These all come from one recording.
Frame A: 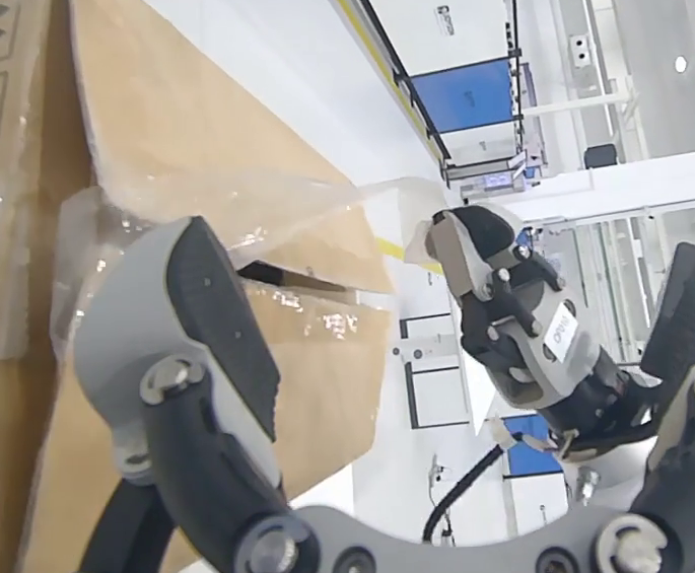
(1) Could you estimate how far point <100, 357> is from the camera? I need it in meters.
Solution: 0.09
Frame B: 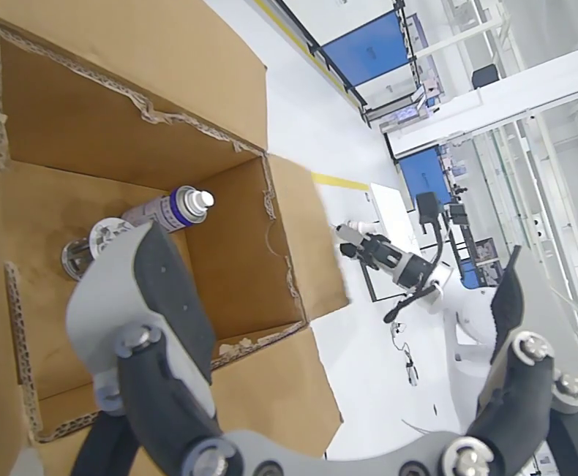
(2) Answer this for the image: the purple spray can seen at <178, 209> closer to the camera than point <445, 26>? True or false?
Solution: True.
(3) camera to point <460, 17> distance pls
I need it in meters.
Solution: 5.04
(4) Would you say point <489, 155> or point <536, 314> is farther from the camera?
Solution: point <489, 155>
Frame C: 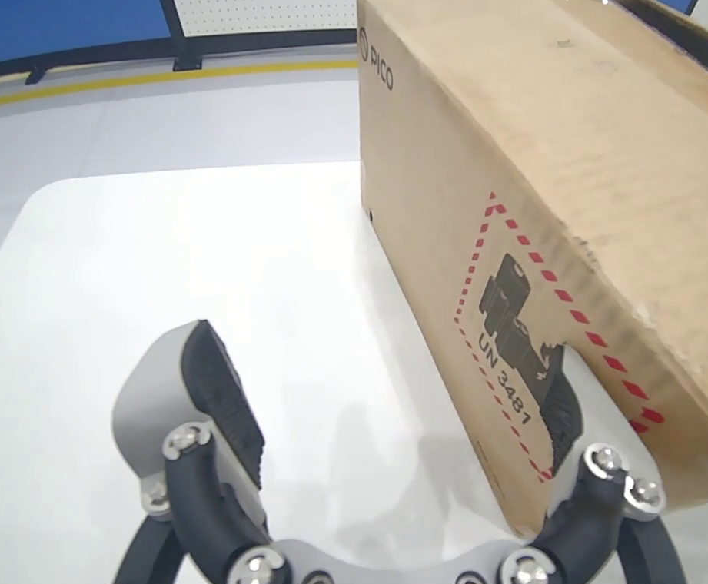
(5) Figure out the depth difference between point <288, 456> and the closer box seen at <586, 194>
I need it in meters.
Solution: 0.12
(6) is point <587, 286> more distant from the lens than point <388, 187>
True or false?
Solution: False.
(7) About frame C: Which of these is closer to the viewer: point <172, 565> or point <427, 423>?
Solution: point <172, 565>
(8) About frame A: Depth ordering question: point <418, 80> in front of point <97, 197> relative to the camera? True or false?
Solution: False.
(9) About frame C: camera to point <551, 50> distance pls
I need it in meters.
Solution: 0.15
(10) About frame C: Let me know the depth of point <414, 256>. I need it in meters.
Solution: 0.24
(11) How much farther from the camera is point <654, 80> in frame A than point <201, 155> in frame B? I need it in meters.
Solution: 4.96
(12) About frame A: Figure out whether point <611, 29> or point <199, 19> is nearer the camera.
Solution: point <199, 19>
